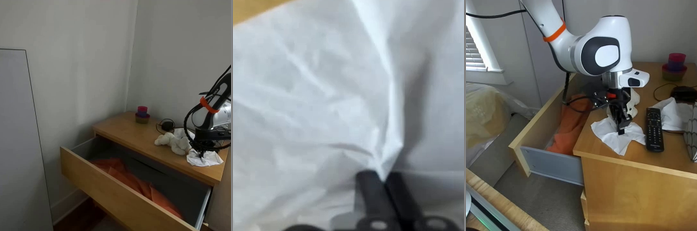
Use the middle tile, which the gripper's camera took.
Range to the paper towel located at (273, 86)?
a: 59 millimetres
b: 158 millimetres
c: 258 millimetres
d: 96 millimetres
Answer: b
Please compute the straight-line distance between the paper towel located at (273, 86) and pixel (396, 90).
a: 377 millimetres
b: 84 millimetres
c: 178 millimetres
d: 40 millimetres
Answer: d
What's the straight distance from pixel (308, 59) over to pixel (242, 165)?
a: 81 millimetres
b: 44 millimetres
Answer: b
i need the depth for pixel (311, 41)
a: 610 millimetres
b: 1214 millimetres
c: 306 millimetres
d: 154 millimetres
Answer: d
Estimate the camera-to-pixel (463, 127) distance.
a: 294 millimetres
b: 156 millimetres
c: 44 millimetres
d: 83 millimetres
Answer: b
